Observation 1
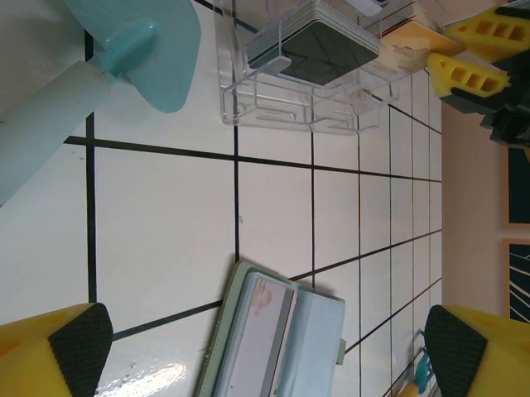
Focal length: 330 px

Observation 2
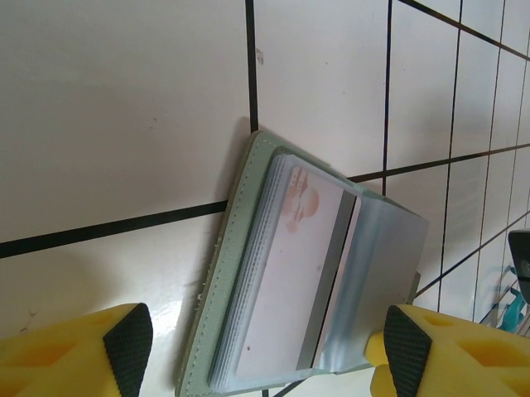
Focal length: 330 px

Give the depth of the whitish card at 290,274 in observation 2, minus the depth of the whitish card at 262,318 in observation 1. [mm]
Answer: -102 mm
